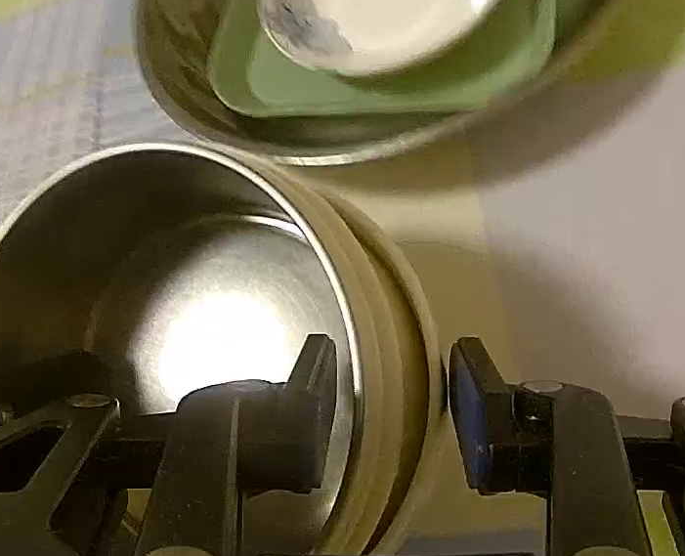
Compute the depth of the green square plate at (494, 65) in camera coordinates.
Answer:
24.8 cm
For the cream outer wall at (395, 375) and pixel (534, 117), which is farther from the camera?
Answer:
pixel (534, 117)
distance from camera to pixel (230, 230)?
Answer:
18.2 cm
Nearer to camera: pixel (522, 197), or pixel (111, 436)?
Answer:
pixel (111, 436)
What's the camera's distance to pixel (108, 61)?
Answer:
33.7 cm
Please verify whether the lens is less than 20 cm from pixel (14, 147). True or false?
Answer:
false
What distance is pixel (190, 531) from the camera at?
Answer:
6.7 cm
dist the cream outer wall at (395, 375) to pixel (14, 147)?
Answer:
29.0 cm
